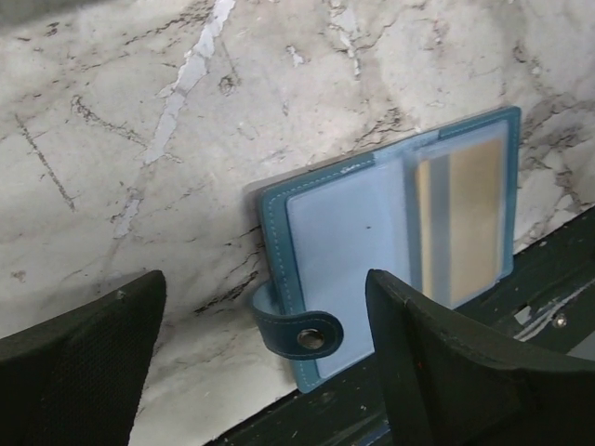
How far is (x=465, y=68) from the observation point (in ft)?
0.652

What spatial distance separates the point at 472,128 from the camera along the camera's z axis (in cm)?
20.4

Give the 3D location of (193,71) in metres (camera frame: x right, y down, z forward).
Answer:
(-0.036, -0.052, 0.137)

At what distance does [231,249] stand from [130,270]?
0.039 metres

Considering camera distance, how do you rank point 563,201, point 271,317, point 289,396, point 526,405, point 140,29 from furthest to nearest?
1. point 563,201
2. point 289,396
3. point 271,317
4. point 140,29
5. point 526,405

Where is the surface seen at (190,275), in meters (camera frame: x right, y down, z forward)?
(-0.042, 0.021, 0.156)

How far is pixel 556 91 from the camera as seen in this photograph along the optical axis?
24.0 centimetres

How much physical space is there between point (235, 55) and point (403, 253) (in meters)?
0.119

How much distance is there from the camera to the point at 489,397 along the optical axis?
0.205ft

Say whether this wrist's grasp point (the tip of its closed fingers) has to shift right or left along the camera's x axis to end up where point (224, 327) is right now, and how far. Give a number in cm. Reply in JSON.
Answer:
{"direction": "left", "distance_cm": 1.9}

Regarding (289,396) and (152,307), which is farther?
(289,396)

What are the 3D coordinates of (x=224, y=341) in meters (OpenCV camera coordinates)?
(-0.032, 0.051, 0.172)

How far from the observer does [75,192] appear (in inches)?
5.04

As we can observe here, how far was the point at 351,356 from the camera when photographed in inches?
7.89

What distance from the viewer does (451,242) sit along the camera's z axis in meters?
0.213

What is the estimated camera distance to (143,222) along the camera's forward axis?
0.141 metres

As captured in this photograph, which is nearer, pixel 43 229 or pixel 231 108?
pixel 43 229

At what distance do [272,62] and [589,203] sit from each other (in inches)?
10.53

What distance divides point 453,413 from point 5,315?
135 mm

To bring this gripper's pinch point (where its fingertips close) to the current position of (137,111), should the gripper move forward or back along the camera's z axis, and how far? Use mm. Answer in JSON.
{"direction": "back", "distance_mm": 18}

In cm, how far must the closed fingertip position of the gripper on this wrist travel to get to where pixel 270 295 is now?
2.4

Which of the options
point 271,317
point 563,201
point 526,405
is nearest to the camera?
point 526,405

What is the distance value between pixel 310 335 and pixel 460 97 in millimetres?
140

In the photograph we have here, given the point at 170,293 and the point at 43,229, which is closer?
the point at 43,229

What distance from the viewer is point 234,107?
0.147 m

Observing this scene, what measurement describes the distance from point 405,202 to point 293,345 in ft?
0.286

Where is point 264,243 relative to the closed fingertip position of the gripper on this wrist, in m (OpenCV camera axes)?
(-0.002, -0.012, 0.020)
